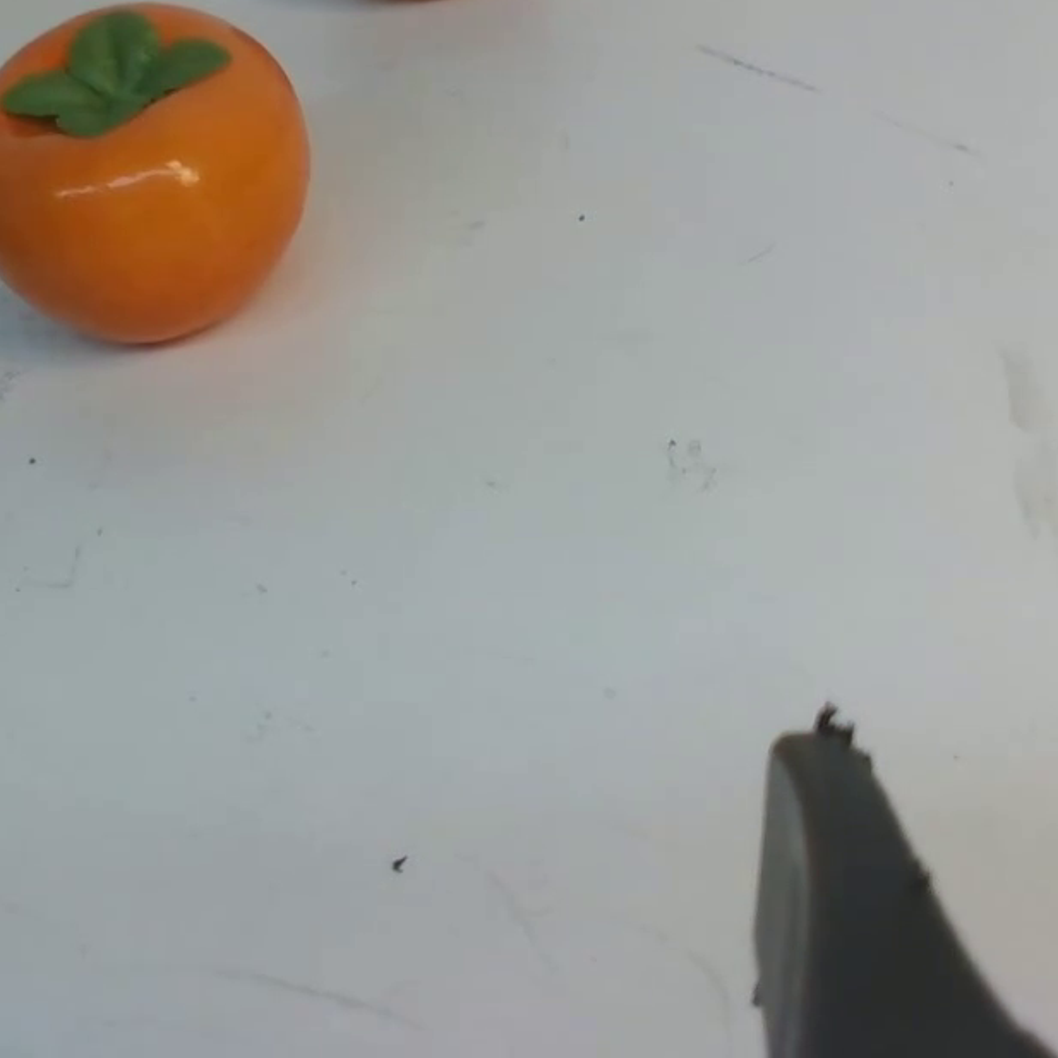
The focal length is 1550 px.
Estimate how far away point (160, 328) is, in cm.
37.3
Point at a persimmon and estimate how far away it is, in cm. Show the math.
Location: (132, 138)
Opposite edges: (51, 316), (219, 19)
Size in pixels = sqrt((219 - 51)**2 + (316 - 19)**2) = 341 px
True size ~ 8.3 cm
Depth = focal length * true size / size in pixels = 1550 * 8.3 / 341 = 37.7 cm
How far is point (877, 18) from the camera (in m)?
0.443
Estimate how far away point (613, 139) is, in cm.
42.3
